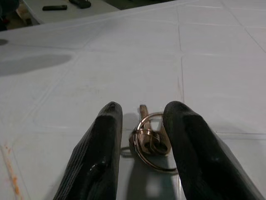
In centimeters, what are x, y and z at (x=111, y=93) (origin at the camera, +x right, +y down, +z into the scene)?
(-1.9, -0.4, 14.2)

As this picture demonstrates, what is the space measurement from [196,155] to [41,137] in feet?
0.32

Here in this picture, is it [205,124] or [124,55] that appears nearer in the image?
[205,124]

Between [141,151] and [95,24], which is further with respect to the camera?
[95,24]

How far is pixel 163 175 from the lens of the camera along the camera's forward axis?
98mm

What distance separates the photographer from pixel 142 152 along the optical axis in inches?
4.17

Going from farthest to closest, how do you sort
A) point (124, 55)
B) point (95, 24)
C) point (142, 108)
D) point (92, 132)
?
point (95, 24), point (124, 55), point (142, 108), point (92, 132)

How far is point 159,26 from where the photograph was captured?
0.825 ft

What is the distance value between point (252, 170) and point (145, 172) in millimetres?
62

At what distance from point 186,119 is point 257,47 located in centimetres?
20.7

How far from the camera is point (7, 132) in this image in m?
0.12

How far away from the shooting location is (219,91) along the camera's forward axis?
0.487ft

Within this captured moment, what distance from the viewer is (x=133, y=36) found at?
221mm

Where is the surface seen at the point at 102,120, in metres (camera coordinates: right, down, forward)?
(-0.014, 0.010, 0.075)

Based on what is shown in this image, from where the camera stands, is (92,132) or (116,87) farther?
(116,87)

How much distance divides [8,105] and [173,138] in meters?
0.12

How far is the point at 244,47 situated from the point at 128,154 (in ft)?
0.66

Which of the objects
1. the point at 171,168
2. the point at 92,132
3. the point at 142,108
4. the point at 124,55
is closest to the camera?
the point at 92,132

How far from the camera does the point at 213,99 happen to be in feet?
0.46

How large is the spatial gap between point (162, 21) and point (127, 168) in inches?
9.35

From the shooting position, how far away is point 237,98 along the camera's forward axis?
5.63 inches

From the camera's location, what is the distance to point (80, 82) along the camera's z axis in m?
0.15

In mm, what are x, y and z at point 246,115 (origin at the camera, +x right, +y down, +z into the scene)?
(87, 13, 130)
